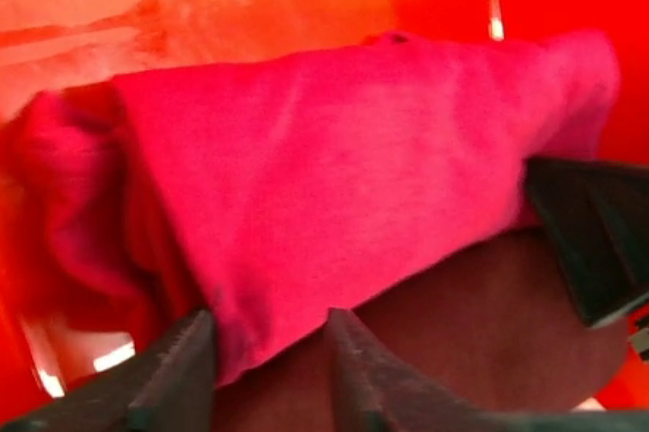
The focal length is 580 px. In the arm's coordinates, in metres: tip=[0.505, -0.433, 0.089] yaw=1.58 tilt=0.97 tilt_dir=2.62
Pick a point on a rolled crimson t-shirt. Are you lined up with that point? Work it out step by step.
Rolled crimson t-shirt: pixel (362, 173)
Spot straight below the gripper: (246, 310)
Error right in the picture ≈ 0.041 m
Error up in the picture ≈ 0.038 m
Picture right, in the arm's axes = (cos(yaw), sin(yaw)) = (cos(1.58), sin(1.58)) = (-0.009, 1.000)
Picture up, in the arm's axes = (-sin(yaw), cos(yaw)) = (-1.000, -0.009)
Move = error right * picture right + error up * picture up = 0.041 * (-0.009, 1.000) + 0.038 * (-1.000, -0.009) = (-0.038, 0.041) m
Goal = tip + move = (0.505, -0.433) + (-0.038, 0.041) = (0.467, -0.392) m
Length of the move = sqrt((-0.038)^2 + 0.041^2) = 0.056 m
Lined up (within 0.02 m)? 0.056 >= 0.02, so no
